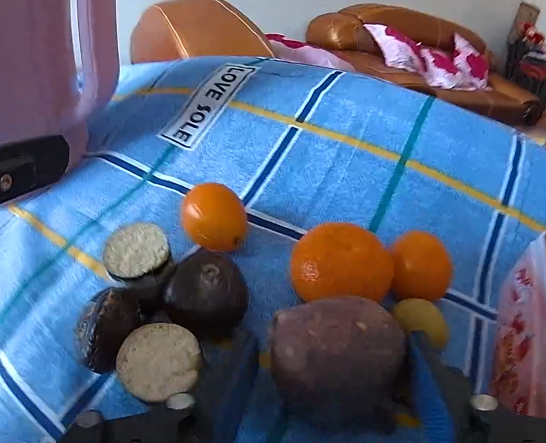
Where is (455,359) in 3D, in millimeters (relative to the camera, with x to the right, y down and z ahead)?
(87, 67, 132)

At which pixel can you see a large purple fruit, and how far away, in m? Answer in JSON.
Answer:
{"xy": [336, 355], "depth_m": 0.092}

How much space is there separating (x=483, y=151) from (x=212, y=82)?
0.729 ft

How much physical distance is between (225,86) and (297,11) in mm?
2217

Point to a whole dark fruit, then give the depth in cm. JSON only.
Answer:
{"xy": [208, 288], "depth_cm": 13.7}

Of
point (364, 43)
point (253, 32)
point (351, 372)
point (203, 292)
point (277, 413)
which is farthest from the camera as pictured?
point (364, 43)

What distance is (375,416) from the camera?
0.360 feet

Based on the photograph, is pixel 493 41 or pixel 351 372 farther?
pixel 493 41

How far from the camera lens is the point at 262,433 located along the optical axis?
10.8cm

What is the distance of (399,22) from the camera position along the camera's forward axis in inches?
79.07

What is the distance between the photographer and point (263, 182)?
21.6 centimetres

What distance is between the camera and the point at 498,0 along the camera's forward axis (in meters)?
2.337

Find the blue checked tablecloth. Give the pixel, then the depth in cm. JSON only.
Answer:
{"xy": [326, 141], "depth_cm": 22.4}

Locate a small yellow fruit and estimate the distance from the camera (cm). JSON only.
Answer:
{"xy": [425, 318], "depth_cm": 12.8}

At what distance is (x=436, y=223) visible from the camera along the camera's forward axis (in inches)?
7.52

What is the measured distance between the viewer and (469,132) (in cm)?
20.6

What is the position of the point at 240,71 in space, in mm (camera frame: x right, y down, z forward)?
(-31, -129, 264)

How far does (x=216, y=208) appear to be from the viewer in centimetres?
17.0

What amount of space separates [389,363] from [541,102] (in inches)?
148.79

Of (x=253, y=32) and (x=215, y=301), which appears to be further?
(x=253, y=32)

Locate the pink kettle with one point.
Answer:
[20,34]

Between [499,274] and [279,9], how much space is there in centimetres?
232.4
